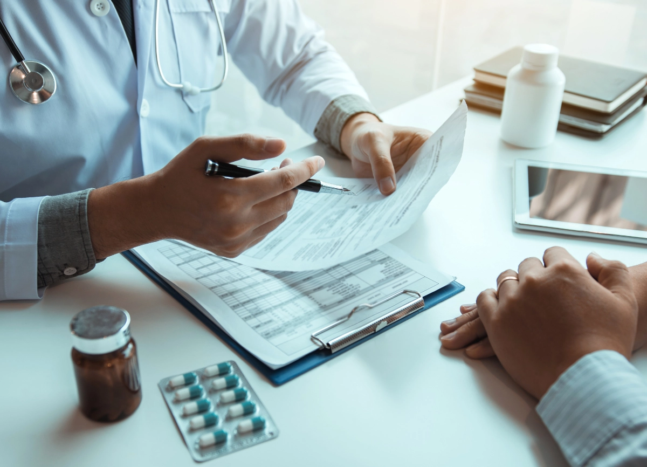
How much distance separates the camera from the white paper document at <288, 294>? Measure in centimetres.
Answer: 72.3 centimetres from the camera.
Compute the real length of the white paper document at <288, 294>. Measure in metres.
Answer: It's 0.284 metres long.
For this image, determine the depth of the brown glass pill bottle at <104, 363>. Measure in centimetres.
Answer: Around 56.8 centimetres.
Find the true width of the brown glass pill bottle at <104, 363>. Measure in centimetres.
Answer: Around 4.4 centimetres, I'd say.
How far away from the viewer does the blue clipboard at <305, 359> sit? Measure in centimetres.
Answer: Roughly 65.1 centimetres from the viewpoint.
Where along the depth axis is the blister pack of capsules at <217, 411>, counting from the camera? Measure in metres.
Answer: 0.601 metres from the camera.
